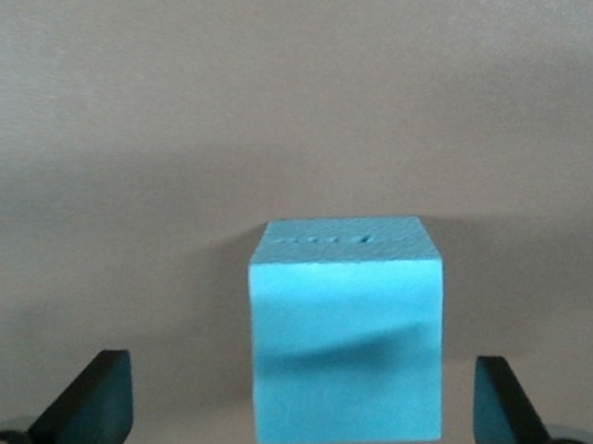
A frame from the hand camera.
[INFO] the light blue matte foam cube at (346, 331) lateral side relative to the gripper: Right.
[INFO] viewer distance to the light blue matte foam cube at (346, 331): 16.8 cm.
[INFO] hand-cam up/down offset from the gripper axis to the light blue matte foam cube at (346, 331): Up: 1.4 cm.
